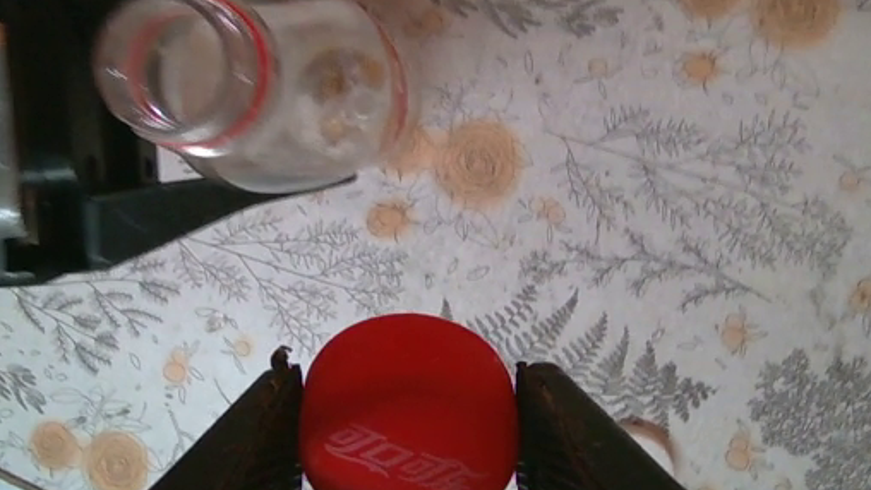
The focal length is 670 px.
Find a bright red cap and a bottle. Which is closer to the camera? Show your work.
Bright red cap: pixel (407, 427), depth ≈ 8.5 cm
Bottle: pixel (270, 83), depth ≈ 12.4 cm
Depths: 8.5 < 12.4
Closer: bright red cap
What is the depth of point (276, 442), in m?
0.078
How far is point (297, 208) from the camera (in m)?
0.360
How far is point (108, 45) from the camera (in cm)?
12.2
